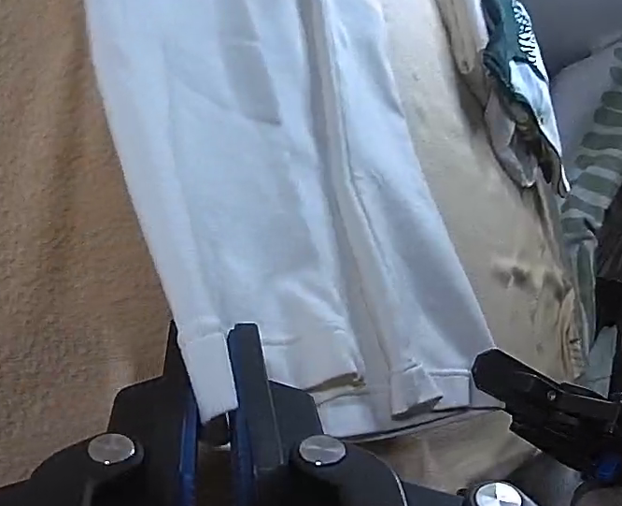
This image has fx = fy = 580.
- closer to camera: the surface at (143, 474) or the surface at (377, 383)?
- the surface at (143, 474)
- Is it more than 20 inches from the camera to the surface at (478, 391)?
- no
- So which is further, the surface at (59, 469) or the surface at (519, 298)?
- the surface at (519, 298)
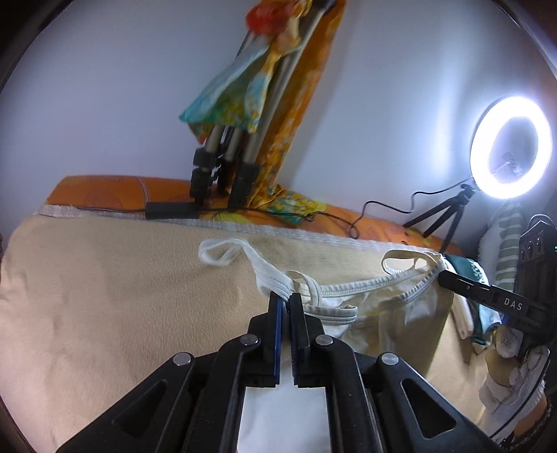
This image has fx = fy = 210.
- closer to camera: the surface at (290, 397) or the surface at (383, 254)?
- the surface at (290, 397)
- Is it more than 4.2 inches from the camera to the surface at (157, 319)?
- yes
- So which is further, the surface at (437, 187) or the surface at (155, 326)?
- the surface at (437, 187)
